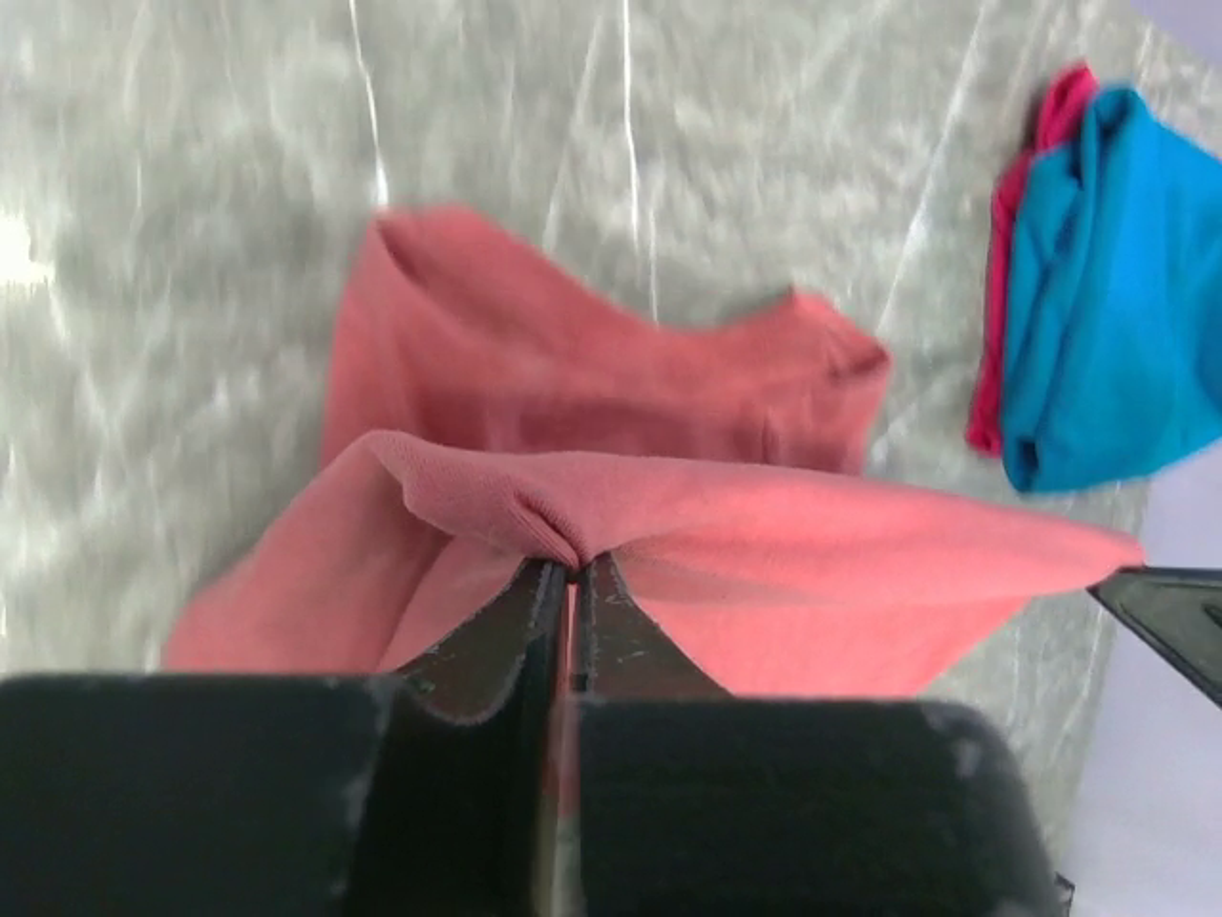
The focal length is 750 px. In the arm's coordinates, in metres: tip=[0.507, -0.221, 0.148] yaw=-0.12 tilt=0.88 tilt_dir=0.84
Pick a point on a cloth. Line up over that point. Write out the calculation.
Cloth: pixel (1114, 367)
Spot straight below the gripper: (376, 451)
Gap right in the image ≈ 0.382 m
Gap up in the image ≈ 0.022 m
Image right, in the arm's axes = (cos(yaw), sin(yaw)) = (cos(-0.12), sin(-0.12)) = (0.993, -0.120)
Image up, in the arm's axes = (-sin(yaw), cos(yaw)) = (0.120, 0.993)
Move = gap right · image right + gap up · image up = 0.382 · (0.993, -0.120) + 0.022 · (0.120, 0.993) = (0.382, -0.024) m
New position = tip + move = (0.507, -0.221) + (0.382, -0.024) = (0.889, -0.245) m
Length of the move = √(0.382² + (-0.024)²) = 0.383 m
Lined up to begin with (within 0.02 m)? 0.383 ≥ 0.02, so no
